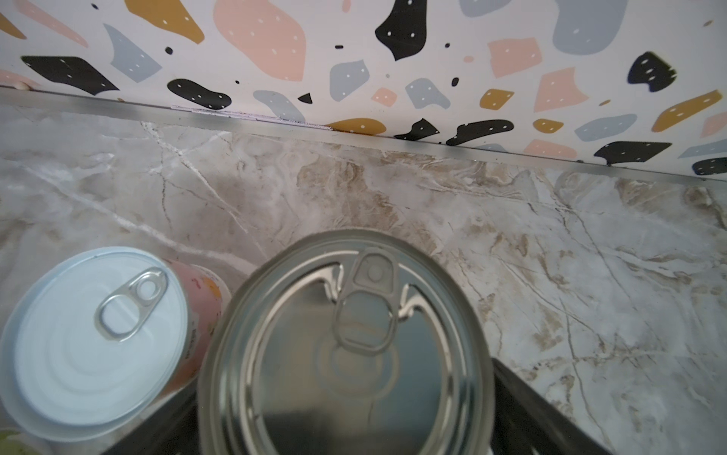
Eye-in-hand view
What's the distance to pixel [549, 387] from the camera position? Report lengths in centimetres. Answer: 18.6 centimetres.
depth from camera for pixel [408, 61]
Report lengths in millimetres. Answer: 178 millimetres.
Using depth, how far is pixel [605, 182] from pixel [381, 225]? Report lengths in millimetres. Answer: 218 millimetres.
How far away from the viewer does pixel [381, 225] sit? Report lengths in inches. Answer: 8.1 inches.
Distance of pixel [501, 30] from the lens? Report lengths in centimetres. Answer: 15.5 centimetres.
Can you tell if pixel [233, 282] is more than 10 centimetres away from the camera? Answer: Yes.
